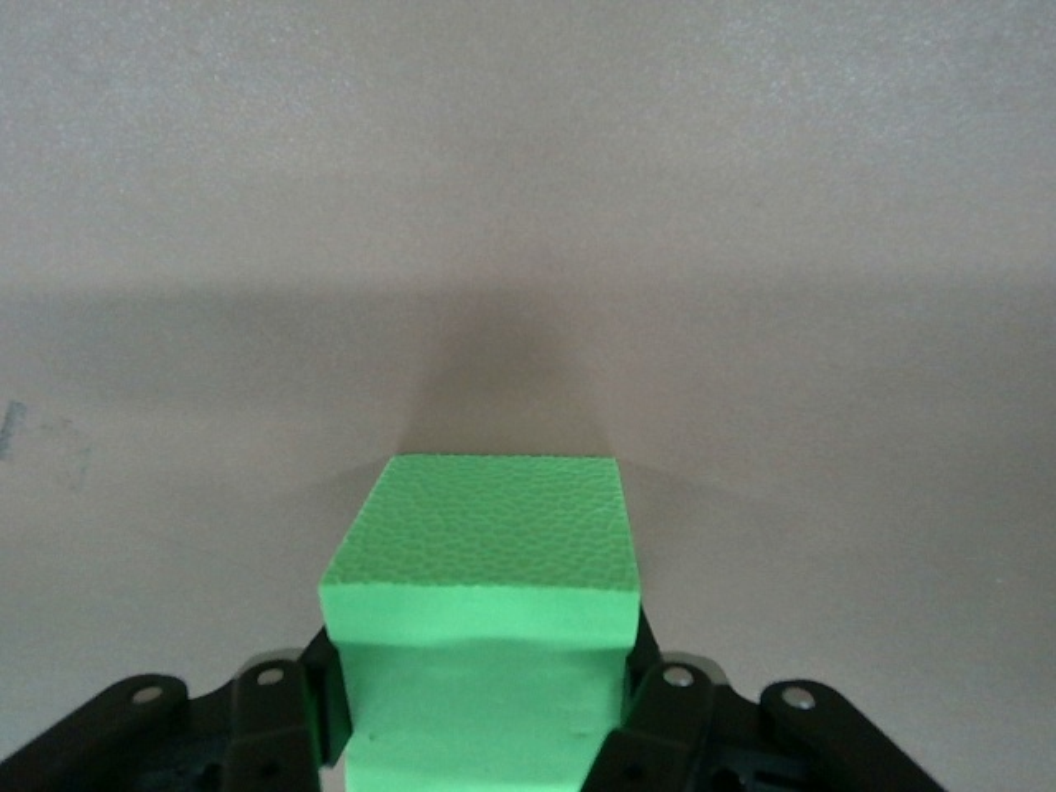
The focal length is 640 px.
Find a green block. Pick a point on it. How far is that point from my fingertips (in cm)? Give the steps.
Where the fingertips would meet: at (493, 644), depth ≈ 16.4 cm
Green block: at (479, 589), depth ≈ 11.9 cm
Forward = object depth − fingertip depth = 11.9 − 16.4 = -4.5 cm
Right of the fingertips ≈ 0.0 cm
Down from the fingertips ≈ -2.7 cm
Distance = √(forward² + right² + down²) = √((-4.5)² + 0.0² + (-2.7)²) = 5.2 cm
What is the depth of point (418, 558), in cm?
12.7
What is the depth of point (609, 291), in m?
0.16
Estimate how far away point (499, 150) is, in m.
0.15
